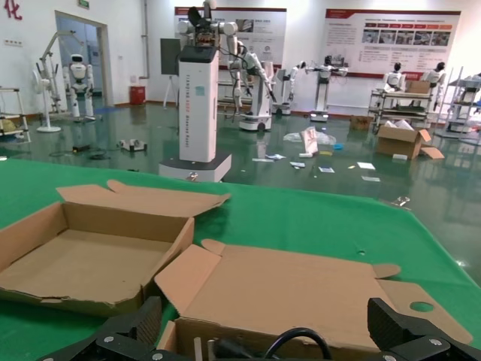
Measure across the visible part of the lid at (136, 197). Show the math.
Actual size ≈ 30.5 cm
Opposite edges: (58, 188), (215, 207)
Apparent size = √((215 − 58)² + (207 − 188)²) = 158 px
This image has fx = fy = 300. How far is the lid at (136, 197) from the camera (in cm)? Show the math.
Distance = focal length × actual size ÷ apparent size = 300 × 30.5 ÷ 158 = 57.9 cm
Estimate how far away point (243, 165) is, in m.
3.563
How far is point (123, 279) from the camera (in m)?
0.413
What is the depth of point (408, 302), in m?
0.352
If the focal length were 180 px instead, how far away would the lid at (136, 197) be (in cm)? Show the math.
Distance = focal length × actual size ÷ apparent size = 180 × 30.5 ÷ 158 = 34.7 cm
